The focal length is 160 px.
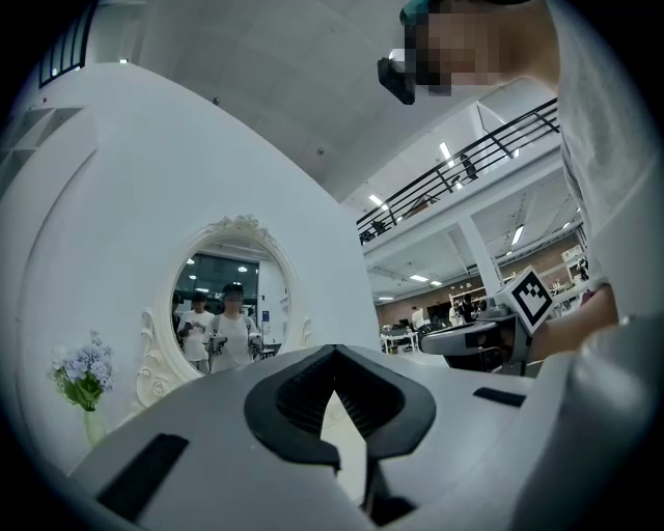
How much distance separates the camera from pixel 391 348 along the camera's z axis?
19.331ft

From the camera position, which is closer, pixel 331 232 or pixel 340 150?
pixel 331 232

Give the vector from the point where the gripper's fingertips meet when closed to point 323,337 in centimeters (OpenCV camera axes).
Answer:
(-4.9, 28.1, 58.1)

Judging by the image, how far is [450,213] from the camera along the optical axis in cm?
228.2

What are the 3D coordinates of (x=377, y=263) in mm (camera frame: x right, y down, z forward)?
(1046, -46, 3539)

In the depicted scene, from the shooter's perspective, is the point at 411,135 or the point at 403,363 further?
the point at 411,135

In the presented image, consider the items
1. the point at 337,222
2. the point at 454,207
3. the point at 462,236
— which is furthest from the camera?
the point at 462,236

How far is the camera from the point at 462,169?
2444 millimetres

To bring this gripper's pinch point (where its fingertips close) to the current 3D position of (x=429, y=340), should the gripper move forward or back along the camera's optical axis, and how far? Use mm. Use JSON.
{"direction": "forward", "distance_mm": 76}

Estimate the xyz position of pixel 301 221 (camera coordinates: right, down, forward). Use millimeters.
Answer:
(-179, -262, 889)

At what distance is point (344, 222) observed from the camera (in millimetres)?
1280

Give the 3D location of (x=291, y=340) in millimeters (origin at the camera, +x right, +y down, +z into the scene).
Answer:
(-164, 300, 582)

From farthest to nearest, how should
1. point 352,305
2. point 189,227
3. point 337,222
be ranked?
point 337,222
point 352,305
point 189,227

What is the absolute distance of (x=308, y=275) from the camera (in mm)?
769

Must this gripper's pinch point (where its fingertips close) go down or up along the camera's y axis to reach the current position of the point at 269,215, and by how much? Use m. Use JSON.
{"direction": "up", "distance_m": 0.310}

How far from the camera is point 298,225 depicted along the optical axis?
854mm

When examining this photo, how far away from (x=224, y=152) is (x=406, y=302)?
25.306 feet

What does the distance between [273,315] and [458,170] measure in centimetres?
418.0

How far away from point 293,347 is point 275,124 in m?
4.641

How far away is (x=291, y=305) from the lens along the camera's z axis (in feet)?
2.163

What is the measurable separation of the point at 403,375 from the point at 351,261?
3.467 feet

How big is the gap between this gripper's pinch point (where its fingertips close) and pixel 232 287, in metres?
0.590

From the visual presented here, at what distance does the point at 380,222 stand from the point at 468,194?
2056 mm

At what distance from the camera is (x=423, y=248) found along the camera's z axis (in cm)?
320.6

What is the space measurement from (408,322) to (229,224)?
7.607 m

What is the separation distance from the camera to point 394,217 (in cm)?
355.1

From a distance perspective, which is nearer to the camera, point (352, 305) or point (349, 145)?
point (352, 305)
